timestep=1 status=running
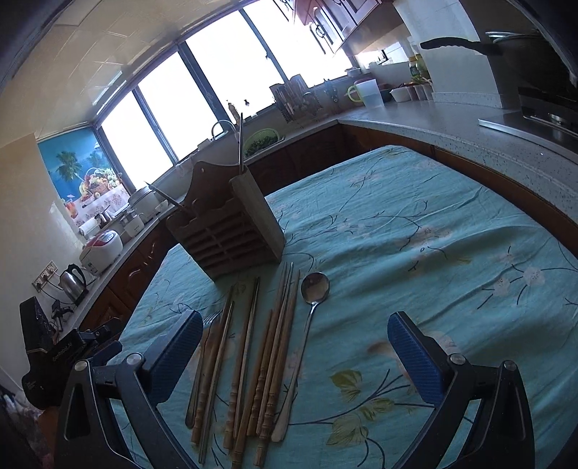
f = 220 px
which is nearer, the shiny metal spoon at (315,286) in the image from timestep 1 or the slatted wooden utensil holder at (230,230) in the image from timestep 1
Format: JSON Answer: {"estimate": "shiny metal spoon"}
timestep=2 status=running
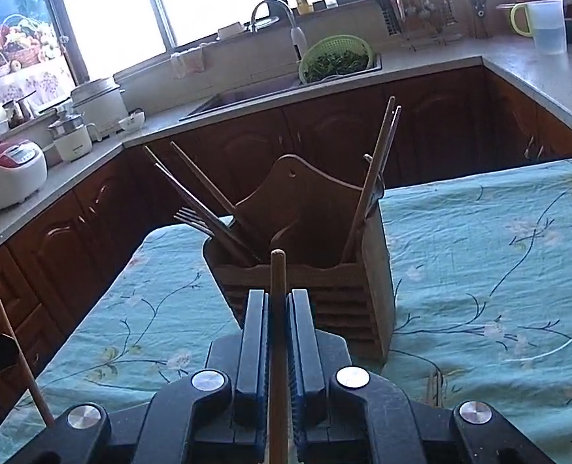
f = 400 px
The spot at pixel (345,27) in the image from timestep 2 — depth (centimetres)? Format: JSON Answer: {"estimate_cm": 162.4}
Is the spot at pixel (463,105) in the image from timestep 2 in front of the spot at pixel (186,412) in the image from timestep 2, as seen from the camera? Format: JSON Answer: {"estimate": false}
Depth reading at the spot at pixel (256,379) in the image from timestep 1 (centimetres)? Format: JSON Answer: {"estimate_cm": 18.5}
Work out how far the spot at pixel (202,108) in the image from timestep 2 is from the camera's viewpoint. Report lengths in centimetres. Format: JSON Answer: {"estimate_cm": 169.3}
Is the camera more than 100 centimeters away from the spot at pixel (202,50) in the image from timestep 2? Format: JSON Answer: {"estimate": true}
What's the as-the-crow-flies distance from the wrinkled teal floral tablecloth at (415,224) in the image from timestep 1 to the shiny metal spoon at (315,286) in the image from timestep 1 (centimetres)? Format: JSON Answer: {"estimate_cm": 15.1}
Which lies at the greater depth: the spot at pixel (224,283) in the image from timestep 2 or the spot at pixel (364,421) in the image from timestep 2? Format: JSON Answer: {"estimate": "spot at pixel (224,283) in the image from timestep 2"}
